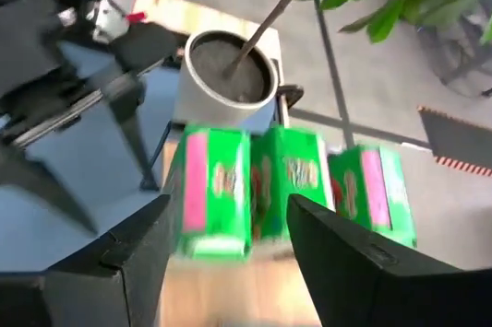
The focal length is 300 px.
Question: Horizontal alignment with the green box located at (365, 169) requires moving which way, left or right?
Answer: right

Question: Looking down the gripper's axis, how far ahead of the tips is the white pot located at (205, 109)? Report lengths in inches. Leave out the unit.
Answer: 11.2

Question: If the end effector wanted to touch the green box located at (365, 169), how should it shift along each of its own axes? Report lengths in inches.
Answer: right: 4.0 / down: 1.0 / forward: 4.1

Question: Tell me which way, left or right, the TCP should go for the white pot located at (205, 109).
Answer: left

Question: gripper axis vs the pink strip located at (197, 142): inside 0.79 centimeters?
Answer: nope

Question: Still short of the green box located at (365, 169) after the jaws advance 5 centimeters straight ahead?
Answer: yep

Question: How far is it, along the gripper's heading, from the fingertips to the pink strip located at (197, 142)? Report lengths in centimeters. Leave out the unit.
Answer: 5.4

